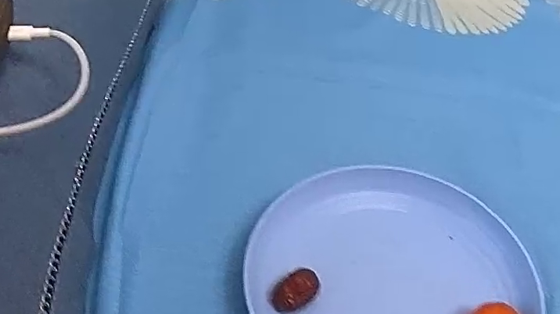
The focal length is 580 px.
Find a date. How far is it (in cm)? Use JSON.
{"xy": [296, 289], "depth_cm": 36.0}
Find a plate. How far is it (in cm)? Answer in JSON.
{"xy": [396, 219], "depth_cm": 42.6}
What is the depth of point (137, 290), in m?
0.350
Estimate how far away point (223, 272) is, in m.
0.376
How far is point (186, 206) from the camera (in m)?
0.403
